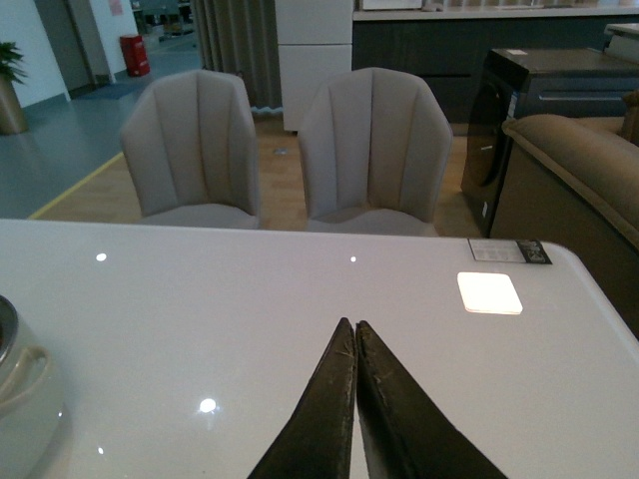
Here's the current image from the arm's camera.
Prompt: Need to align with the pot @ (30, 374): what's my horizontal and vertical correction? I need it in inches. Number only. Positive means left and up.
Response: +11.3, -9.0

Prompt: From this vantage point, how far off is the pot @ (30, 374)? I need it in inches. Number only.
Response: 14.9

